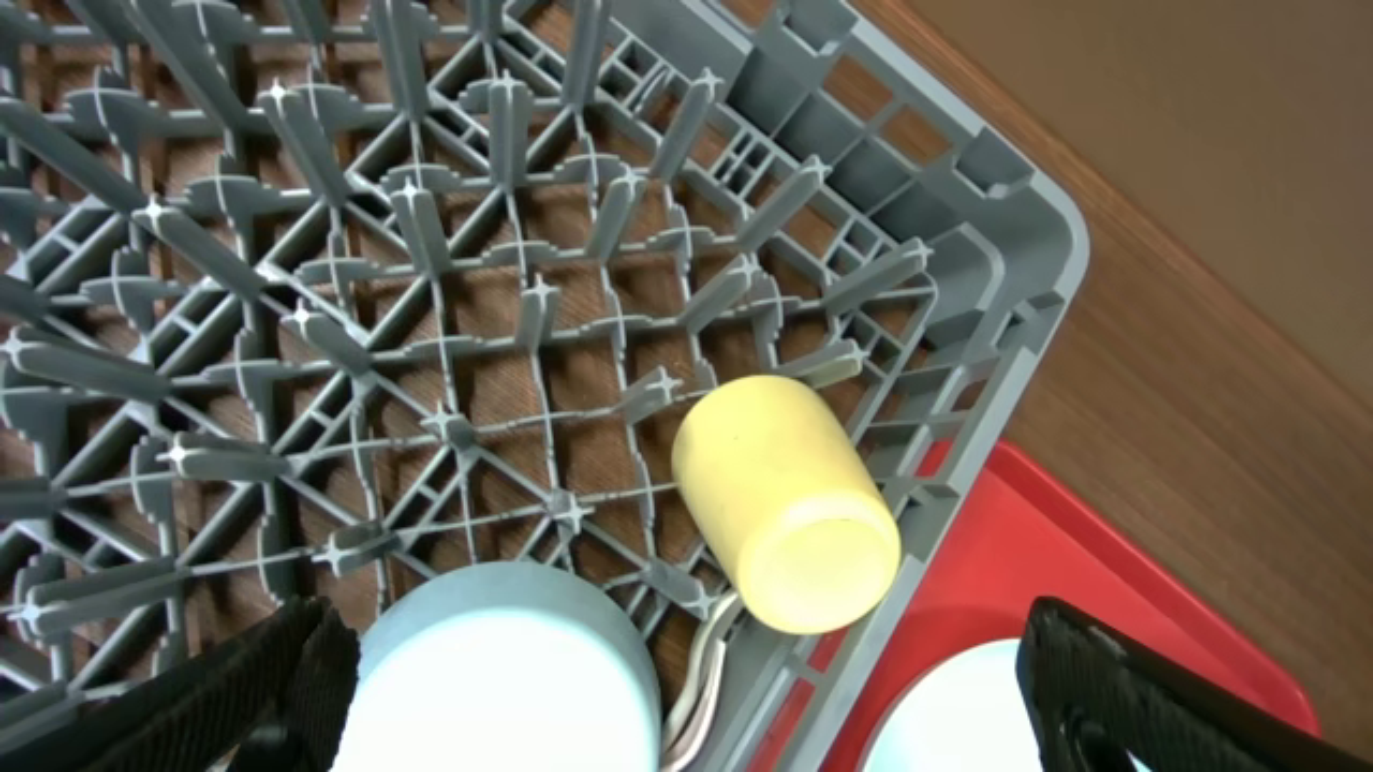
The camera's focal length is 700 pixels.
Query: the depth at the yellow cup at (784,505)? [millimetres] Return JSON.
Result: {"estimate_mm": 224}
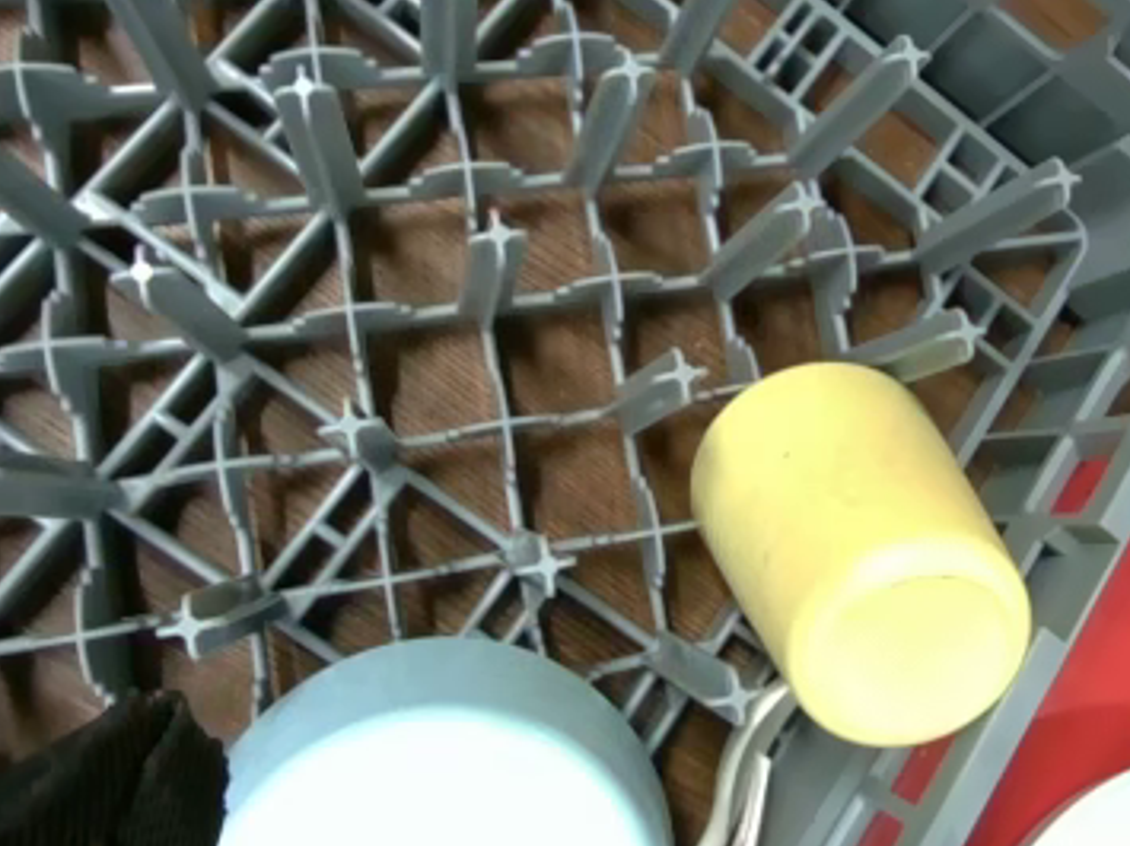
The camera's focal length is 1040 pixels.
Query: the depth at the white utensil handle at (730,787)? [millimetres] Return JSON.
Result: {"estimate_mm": 278}
